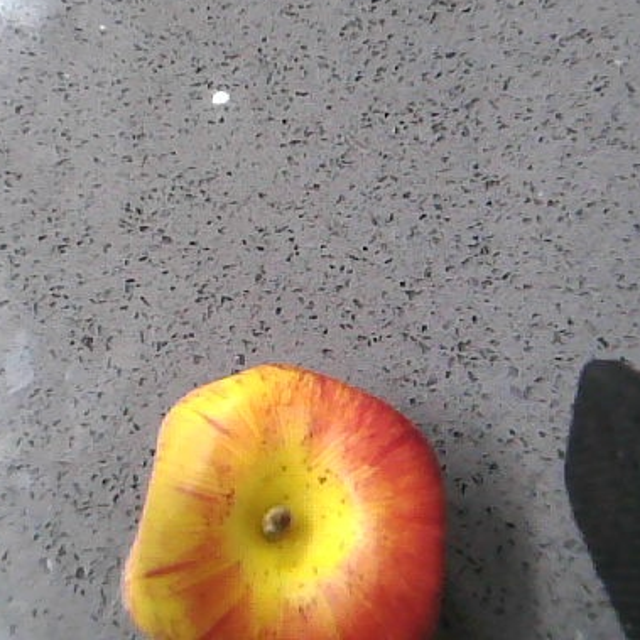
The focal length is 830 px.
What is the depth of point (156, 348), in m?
0.24
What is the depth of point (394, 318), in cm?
24.6
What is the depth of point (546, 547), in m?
0.22
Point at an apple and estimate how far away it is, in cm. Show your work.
Location: (294, 520)
Endpoints: (146, 502), (443, 502)
Size in the image = 443 − 146 = 297 px
Real size ≈ 5.9 cm
Depth = focal length × real size / size in the image = 830 × 5.9 / 297 = 16.5 cm
